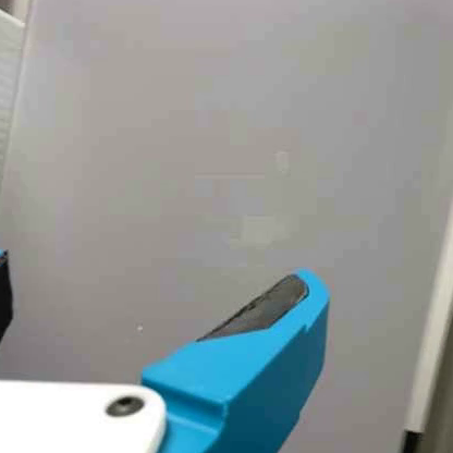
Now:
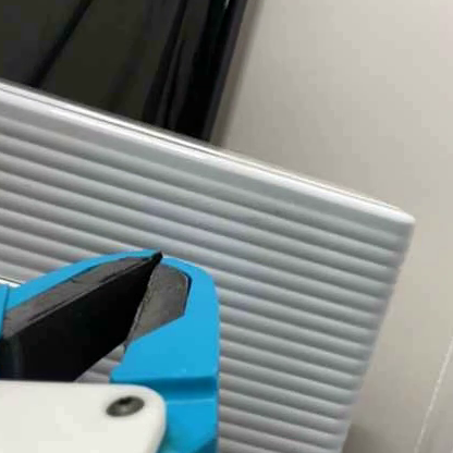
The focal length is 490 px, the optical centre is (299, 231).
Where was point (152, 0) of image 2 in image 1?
out of view
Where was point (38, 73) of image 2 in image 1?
out of view
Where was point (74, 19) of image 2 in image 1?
out of view
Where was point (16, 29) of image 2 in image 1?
out of view
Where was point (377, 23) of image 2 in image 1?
out of view
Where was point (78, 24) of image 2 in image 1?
out of view
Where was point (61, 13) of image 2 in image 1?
out of view
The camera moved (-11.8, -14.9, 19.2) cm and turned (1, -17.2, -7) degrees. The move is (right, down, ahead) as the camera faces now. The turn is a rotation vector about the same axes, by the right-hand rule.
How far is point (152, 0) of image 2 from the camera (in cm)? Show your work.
Match in image 1: out of view, so can't triangulate
Depth by eye ~ 46.1 cm
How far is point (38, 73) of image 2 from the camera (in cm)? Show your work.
Match in image 1: out of view, so can't triangulate
Depth by eye ~ 42.8 cm
